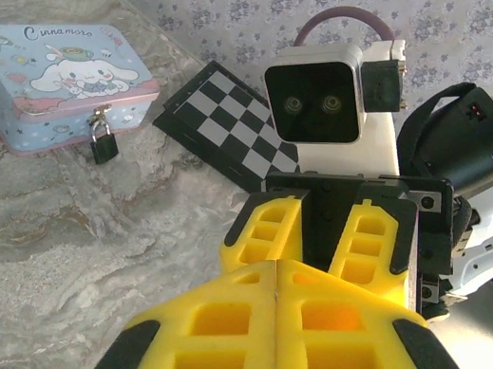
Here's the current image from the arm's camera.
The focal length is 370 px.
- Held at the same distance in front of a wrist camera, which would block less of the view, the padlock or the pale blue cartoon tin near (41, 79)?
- the padlock
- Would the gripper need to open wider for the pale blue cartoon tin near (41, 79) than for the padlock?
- yes
